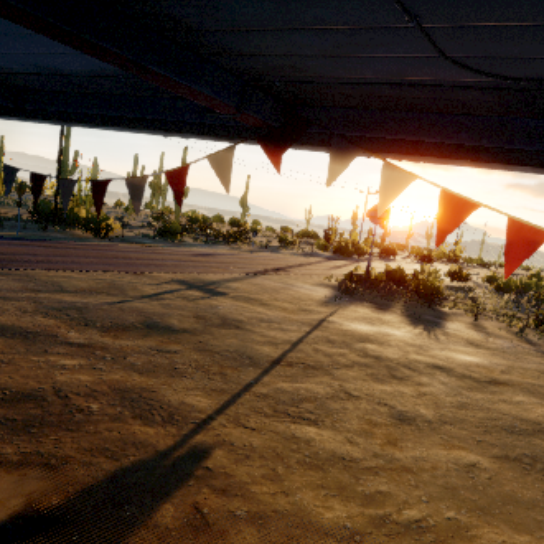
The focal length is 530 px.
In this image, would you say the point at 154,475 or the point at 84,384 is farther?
the point at 84,384

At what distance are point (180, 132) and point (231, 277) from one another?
20466 mm

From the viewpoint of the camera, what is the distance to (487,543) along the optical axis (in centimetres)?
584

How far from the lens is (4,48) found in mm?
4604

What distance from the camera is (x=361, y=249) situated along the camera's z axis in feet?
200

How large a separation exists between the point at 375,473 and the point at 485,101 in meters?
5.91

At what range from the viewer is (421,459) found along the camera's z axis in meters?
8.11

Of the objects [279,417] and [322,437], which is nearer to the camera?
[322,437]

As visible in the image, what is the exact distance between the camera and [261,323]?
53.3ft

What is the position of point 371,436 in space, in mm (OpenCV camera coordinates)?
(1773, 2910, 8891)

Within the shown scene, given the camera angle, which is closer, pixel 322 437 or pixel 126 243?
pixel 322 437

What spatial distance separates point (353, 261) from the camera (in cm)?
5338

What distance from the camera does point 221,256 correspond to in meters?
34.5

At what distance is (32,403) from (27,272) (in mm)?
10659

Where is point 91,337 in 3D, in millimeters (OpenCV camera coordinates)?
(-3901, 1530, 12442)

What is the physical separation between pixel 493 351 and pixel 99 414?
45.9ft

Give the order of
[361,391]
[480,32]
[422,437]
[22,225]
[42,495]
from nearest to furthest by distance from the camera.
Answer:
[480,32] < [42,495] < [422,437] < [361,391] < [22,225]

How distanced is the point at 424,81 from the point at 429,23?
77 cm

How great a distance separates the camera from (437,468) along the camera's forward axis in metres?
7.80

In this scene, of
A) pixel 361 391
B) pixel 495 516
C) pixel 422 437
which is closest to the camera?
pixel 495 516

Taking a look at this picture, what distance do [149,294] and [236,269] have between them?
412 inches

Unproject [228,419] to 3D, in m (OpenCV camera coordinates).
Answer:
(-0.69, 2.51, 8.86)

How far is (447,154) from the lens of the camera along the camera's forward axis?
3.50m
